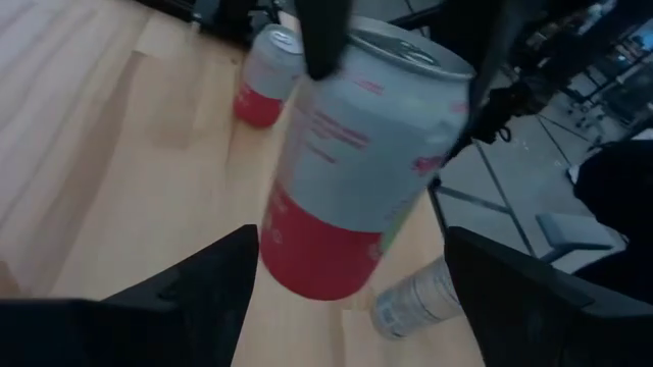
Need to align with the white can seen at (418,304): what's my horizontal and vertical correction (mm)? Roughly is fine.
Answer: right by 75 mm; down by 157 mm
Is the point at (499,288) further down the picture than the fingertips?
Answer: yes
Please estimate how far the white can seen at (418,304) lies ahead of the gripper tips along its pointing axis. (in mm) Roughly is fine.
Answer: 161 mm
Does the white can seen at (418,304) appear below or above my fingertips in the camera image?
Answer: below
